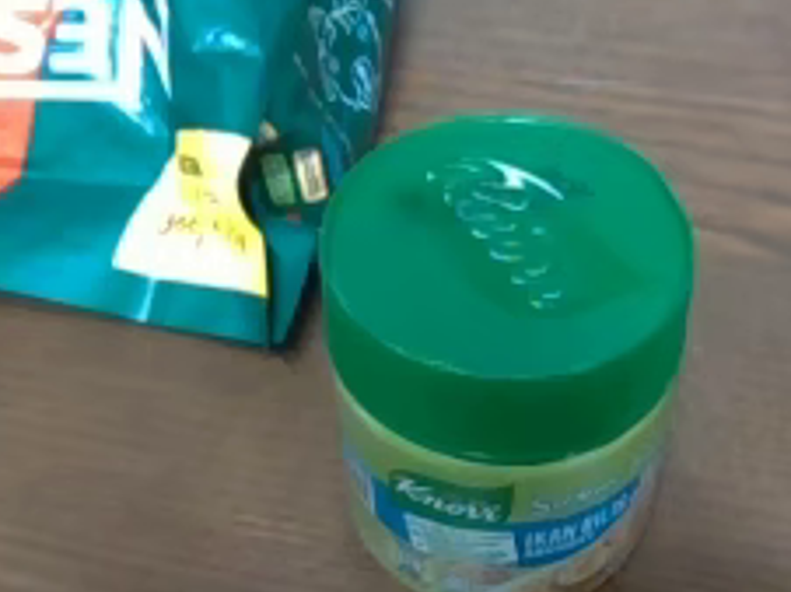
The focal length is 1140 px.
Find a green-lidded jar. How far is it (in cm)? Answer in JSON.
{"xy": [505, 232], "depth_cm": 19.9}
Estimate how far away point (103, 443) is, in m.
0.272
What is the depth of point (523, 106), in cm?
35.7
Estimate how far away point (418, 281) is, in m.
0.192
